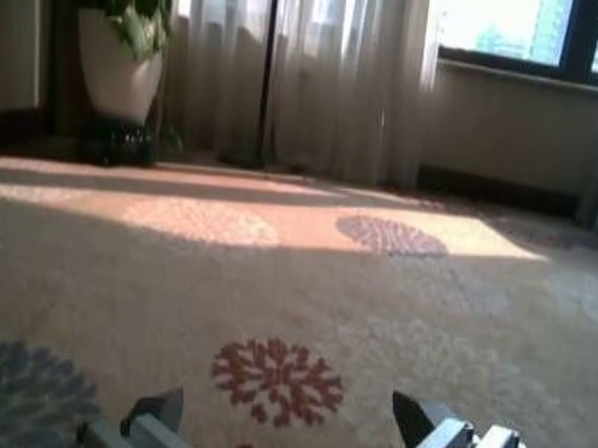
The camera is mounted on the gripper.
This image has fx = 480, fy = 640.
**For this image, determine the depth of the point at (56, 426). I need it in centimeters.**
54.1 centimeters

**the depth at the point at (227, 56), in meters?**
2.317 meters

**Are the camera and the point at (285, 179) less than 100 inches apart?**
yes

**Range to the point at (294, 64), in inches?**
90.8 inches

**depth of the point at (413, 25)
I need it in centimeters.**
222.8 centimeters

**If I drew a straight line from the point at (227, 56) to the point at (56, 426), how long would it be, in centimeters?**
195.0 centimeters

